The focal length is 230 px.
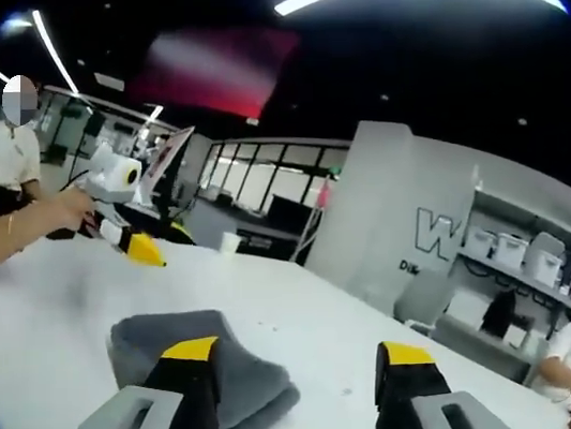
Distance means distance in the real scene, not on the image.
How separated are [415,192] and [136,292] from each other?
2.985 m

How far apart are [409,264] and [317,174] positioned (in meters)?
2.484

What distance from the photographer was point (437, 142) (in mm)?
2499

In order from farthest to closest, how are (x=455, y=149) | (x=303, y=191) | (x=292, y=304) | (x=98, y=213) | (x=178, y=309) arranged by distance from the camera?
(x=303, y=191) > (x=455, y=149) > (x=292, y=304) > (x=178, y=309) > (x=98, y=213)

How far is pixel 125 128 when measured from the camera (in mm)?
4243

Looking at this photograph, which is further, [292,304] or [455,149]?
[455,149]

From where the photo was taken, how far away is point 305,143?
470.8 cm

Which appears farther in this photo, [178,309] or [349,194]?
[349,194]

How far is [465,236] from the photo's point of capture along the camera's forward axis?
5.513ft

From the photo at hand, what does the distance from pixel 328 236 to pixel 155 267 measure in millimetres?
2752

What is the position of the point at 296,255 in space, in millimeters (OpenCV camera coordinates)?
(150, 573, 3134)

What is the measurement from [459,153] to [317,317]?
9.640 ft

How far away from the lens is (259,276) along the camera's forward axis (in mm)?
800

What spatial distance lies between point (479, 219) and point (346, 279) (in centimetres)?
186.2

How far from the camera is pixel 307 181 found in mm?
4422

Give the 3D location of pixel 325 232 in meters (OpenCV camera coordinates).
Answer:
(0.554, 0.244, 3.145)

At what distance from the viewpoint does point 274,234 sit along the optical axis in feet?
9.126

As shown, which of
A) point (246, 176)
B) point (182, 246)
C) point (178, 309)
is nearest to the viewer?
point (178, 309)

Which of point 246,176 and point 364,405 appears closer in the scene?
point 364,405

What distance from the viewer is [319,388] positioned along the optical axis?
0.300 m

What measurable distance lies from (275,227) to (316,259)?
0.732m

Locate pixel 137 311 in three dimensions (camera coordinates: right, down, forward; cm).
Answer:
(-27.2, 16.8, 32.3)

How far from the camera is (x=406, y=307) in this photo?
61.68 inches
